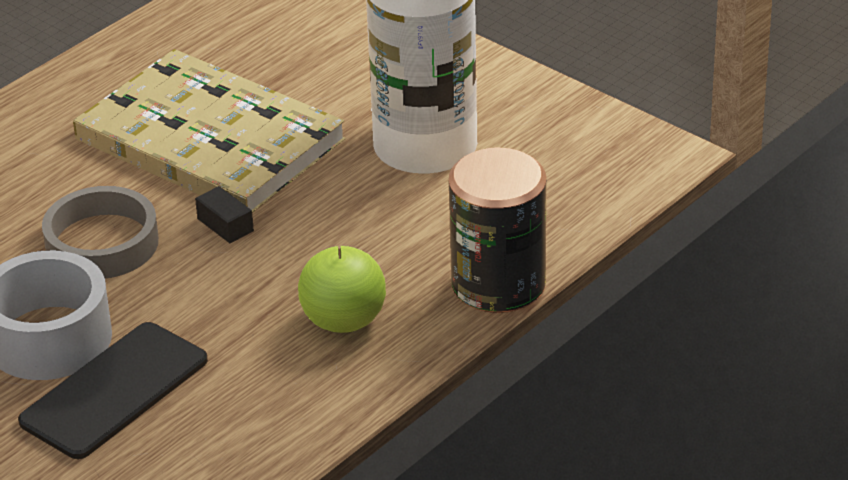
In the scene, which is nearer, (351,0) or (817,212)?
(817,212)

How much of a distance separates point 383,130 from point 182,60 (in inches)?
8.71

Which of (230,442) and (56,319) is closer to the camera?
(230,442)

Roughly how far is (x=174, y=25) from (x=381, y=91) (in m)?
0.30

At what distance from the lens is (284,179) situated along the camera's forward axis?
2.02m

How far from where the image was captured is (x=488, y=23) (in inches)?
151.16

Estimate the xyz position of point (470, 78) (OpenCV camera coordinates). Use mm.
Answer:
(38, -132, 2000)

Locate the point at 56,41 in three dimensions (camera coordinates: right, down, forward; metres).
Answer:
(-0.577, -0.312, 3.832)

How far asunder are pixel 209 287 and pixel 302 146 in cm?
17.4

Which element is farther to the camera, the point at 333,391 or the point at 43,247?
the point at 43,247

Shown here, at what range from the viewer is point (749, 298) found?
139.3 cm

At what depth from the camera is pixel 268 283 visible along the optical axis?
6.310 feet

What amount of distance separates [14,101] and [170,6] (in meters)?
0.19

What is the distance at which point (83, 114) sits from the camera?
2.08 m

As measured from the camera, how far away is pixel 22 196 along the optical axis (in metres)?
2.02

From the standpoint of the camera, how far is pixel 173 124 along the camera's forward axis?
6.765 feet

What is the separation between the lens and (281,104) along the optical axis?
208.1 centimetres
